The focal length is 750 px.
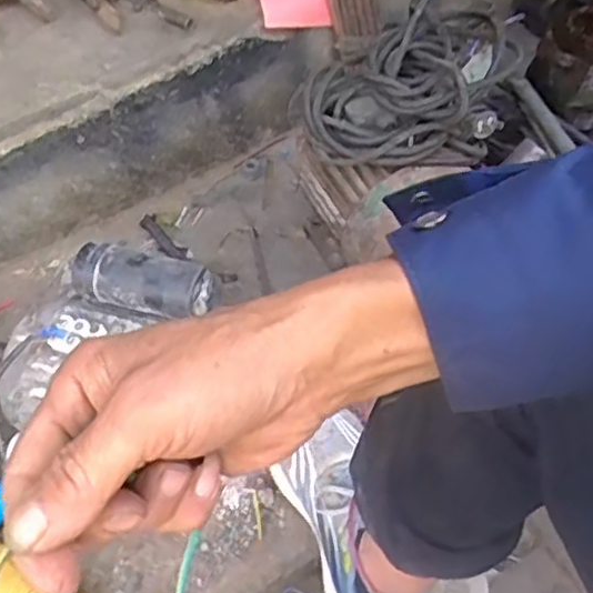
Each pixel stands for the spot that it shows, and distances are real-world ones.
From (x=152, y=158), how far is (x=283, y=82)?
22.4 centimetres

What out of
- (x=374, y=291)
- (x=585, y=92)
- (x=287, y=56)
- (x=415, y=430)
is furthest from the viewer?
(x=287, y=56)

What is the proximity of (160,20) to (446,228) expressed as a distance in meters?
0.83

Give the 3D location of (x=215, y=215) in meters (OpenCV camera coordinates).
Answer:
(-0.112, -0.112, 1.049)

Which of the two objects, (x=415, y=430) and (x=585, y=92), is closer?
(x=415, y=430)

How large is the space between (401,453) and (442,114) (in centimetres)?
37.4

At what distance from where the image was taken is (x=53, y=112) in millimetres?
930

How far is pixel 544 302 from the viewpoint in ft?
0.97

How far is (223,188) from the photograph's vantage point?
1.07 metres

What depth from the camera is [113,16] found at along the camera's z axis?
3.439 ft

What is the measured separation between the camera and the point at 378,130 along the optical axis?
2.616 ft

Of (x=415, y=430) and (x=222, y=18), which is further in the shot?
(x=222, y=18)

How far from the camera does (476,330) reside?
0.970ft

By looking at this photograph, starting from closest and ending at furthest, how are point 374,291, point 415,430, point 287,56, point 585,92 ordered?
point 374,291, point 415,430, point 585,92, point 287,56

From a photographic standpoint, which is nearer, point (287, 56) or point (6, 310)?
point (6, 310)

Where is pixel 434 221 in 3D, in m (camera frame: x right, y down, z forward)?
(0.057, -0.031, 0.308)

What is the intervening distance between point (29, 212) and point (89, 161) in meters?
0.10

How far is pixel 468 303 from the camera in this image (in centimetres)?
29.3

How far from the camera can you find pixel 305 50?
3.556 ft

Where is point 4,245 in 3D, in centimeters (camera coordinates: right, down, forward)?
(-38.2, -6.6, 98.9)

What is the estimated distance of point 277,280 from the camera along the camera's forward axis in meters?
0.95

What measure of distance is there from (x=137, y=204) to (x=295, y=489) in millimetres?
504

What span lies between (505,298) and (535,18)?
1070 millimetres
